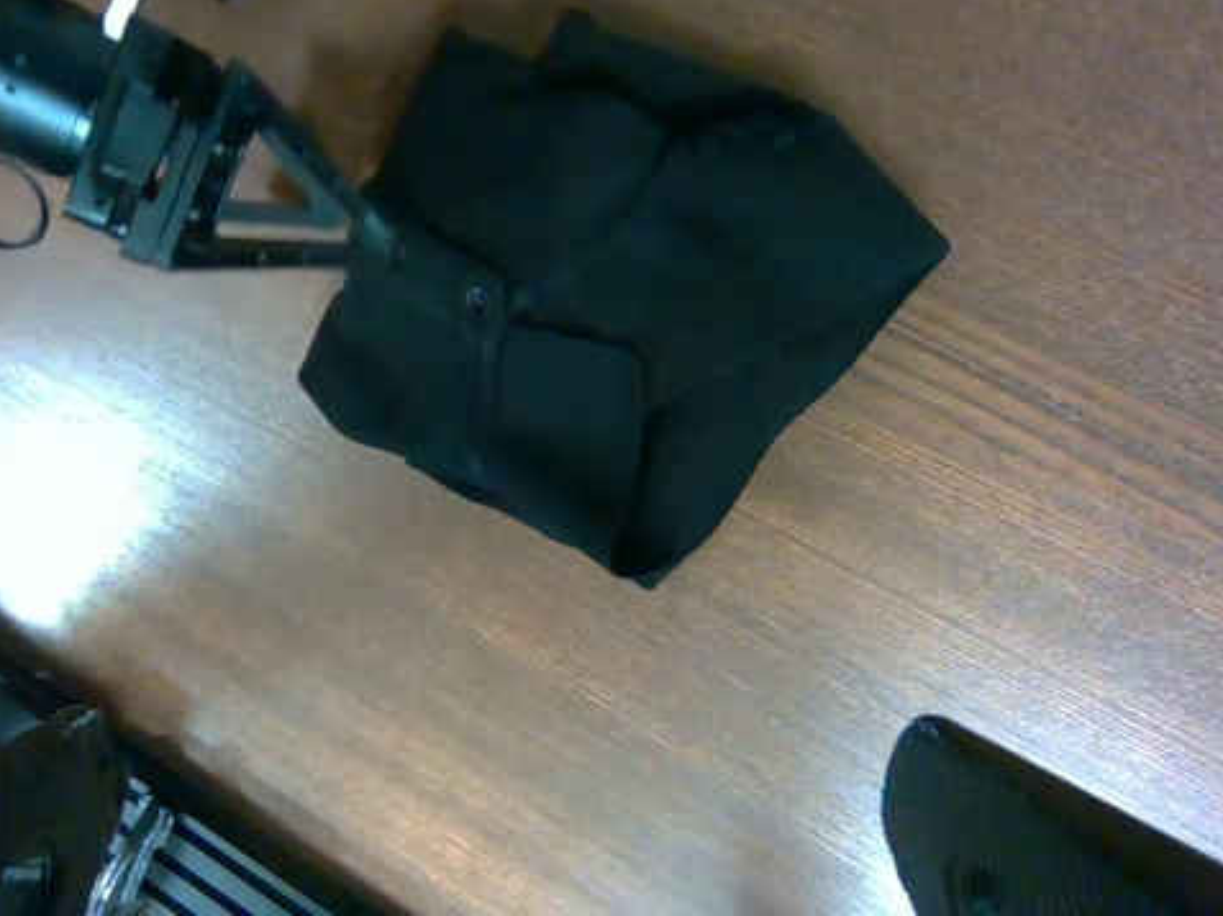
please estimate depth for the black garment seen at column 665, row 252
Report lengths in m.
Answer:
Estimated at 0.318 m.
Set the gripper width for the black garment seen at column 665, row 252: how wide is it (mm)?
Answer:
Looks like 200 mm.
